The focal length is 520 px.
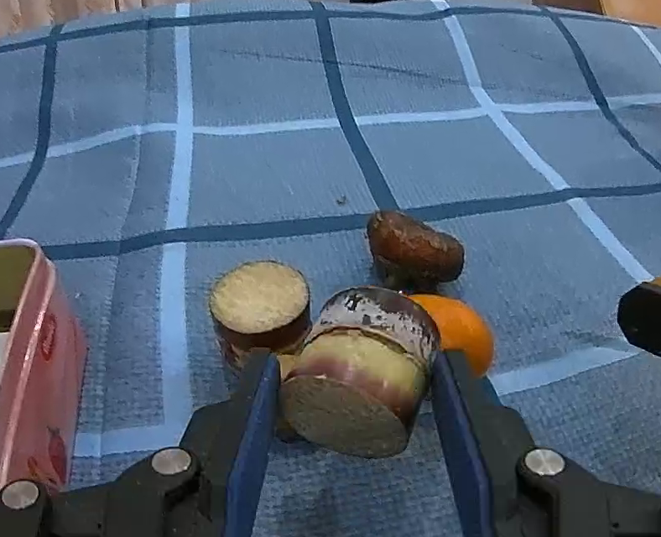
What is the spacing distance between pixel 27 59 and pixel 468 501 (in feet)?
1.295

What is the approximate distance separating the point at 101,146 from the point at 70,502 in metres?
0.271

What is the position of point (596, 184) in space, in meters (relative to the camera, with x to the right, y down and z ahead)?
(0.160, -0.049, 0.278)

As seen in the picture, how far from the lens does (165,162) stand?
0.915ft

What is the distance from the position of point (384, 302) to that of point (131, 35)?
1.043 feet

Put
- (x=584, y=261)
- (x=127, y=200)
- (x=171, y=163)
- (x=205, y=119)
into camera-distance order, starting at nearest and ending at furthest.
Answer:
(x=584, y=261), (x=127, y=200), (x=171, y=163), (x=205, y=119)

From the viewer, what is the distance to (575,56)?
1.191 feet

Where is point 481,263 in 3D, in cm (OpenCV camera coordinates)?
(6.8, -0.2, 22.7)

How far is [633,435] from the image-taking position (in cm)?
15.7

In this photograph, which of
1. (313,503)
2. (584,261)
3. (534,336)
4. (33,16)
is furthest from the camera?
(33,16)

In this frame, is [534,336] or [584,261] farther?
[584,261]

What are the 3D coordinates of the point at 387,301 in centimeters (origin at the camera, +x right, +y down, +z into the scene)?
(1.4, 0.8, 12.2)

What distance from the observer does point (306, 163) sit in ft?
0.940

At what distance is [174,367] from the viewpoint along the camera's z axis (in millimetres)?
180

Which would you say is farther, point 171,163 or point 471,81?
point 471,81

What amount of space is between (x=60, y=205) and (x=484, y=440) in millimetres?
253

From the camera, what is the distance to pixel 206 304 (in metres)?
0.204

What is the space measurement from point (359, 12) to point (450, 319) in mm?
294

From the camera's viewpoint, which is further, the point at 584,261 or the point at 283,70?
the point at 283,70

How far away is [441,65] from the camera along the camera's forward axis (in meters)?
0.355

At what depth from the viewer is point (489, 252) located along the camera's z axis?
0.764ft

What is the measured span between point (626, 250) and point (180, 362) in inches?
8.44

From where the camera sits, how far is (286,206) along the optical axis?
0.837 ft
